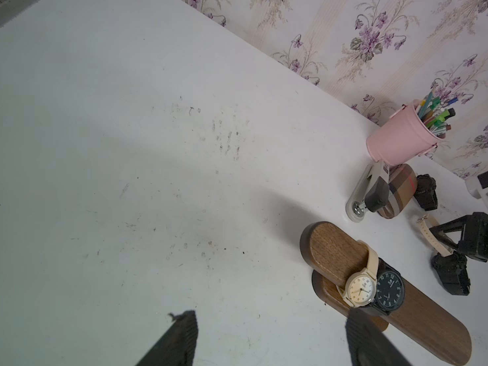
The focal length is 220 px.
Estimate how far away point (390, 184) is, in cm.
42.2
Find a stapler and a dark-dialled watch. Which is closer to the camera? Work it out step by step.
Stapler: pixel (368, 195), depth ≈ 36.5 cm
Dark-dialled watch: pixel (387, 291), depth ≈ 24.1 cm
Compare the depths: 24.1 < 36.5
Closer to the camera: dark-dialled watch
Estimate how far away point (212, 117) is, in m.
0.34
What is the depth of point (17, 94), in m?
0.23
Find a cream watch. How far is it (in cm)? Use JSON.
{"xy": [357, 290], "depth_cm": 23.1}
